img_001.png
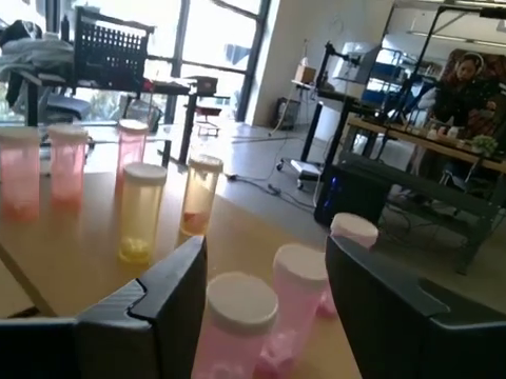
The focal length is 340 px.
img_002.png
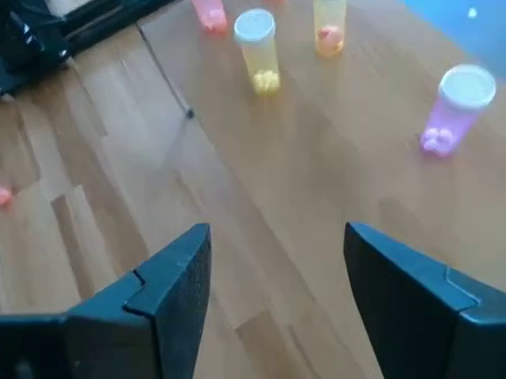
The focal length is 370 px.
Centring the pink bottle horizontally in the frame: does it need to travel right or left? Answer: left
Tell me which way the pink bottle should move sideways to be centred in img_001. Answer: right
